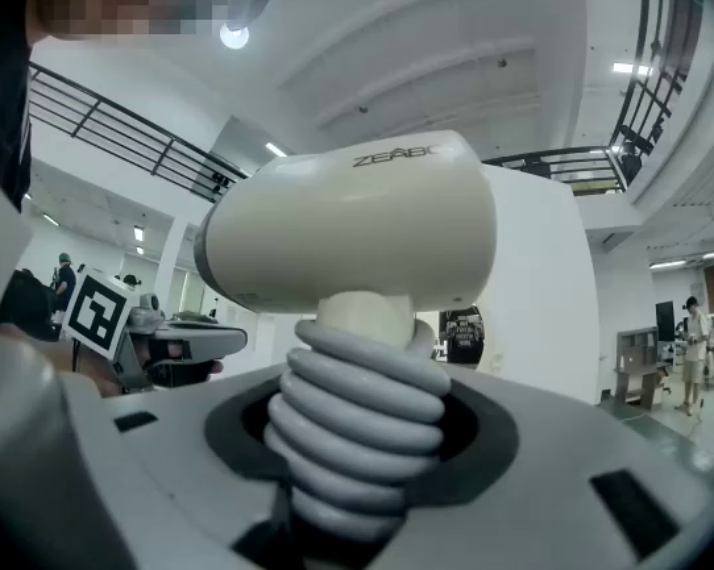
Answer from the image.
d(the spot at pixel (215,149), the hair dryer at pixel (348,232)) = 208.3 inches
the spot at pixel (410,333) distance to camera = 3.3 inches
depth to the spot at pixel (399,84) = 115.9 inches
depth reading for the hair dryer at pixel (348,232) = 2.9 inches
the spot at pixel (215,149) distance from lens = 126.8 inches
